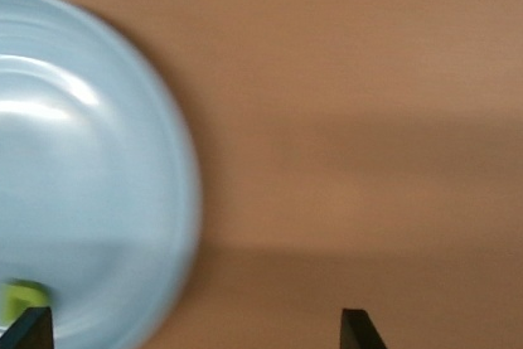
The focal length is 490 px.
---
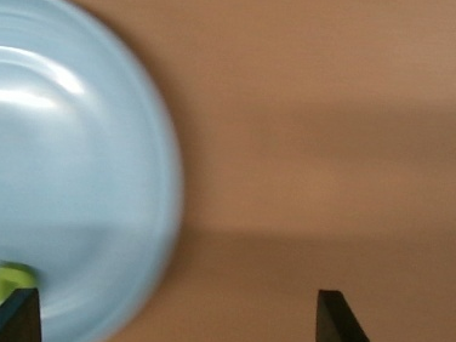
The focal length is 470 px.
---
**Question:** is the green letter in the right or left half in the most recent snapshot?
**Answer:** left

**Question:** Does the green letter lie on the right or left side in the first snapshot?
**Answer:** left

